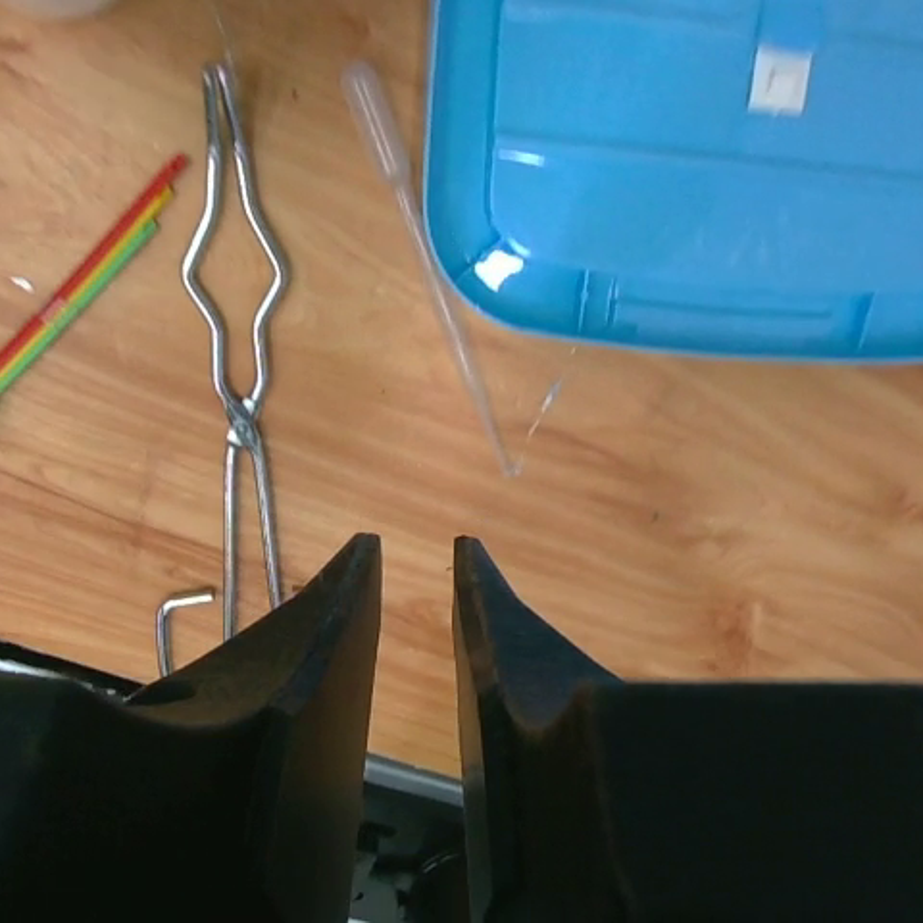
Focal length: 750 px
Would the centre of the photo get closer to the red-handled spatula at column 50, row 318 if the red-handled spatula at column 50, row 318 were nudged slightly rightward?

yes

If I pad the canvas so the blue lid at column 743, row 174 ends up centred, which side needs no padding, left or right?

left

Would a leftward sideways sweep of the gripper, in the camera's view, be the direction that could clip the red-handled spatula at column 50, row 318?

yes

